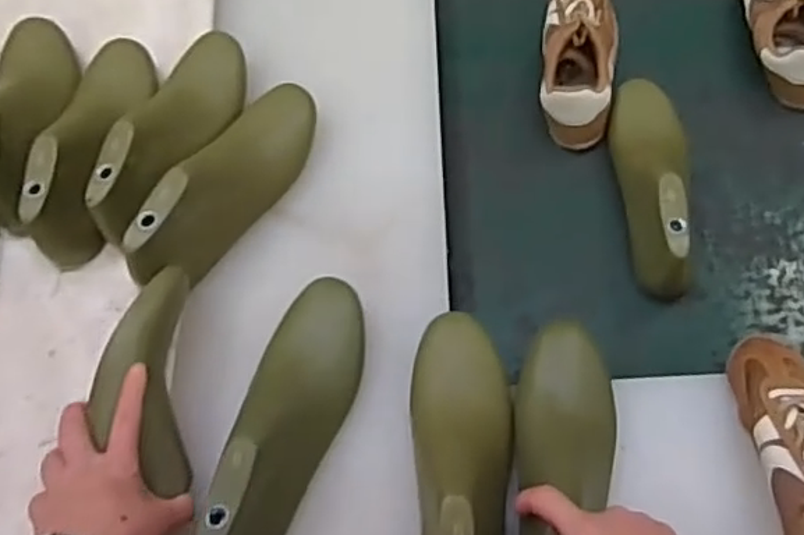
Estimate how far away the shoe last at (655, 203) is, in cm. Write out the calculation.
Endpoints: (634, 79), (678, 298)
True size ≈ 21.4 cm
Size in the image = sqrt((678 - 634)^2 + (298 - 79)^2) = 223 px
Focal length ≈ 790 px
Distance from the camera = focal length * true size / size in the image = 790 * 21.4 / 223 = 75.8 cm
